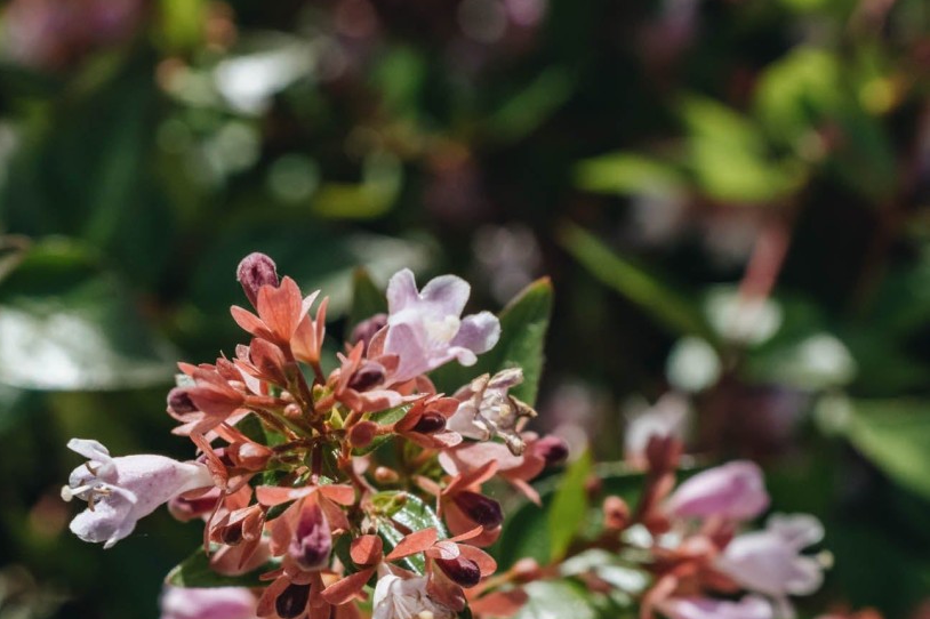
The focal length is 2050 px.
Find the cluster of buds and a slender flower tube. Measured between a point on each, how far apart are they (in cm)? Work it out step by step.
Cluster of buds: pixel (410, 535), depth ≈ 20.5 cm
Slender flower tube: pixel (123, 489), depth ≈ 20.9 cm
Gap in the image plane ≈ 3.0 cm
Depth gap = 20.9 − 20.5 = 0.4 cm
Straight-line distance = √(gap in the image plane² + depth gap²) = √(3.0² + 0.4²) = 3.0 cm
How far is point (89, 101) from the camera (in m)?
0.325
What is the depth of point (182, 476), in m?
0.211
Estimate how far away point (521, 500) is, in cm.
24.8
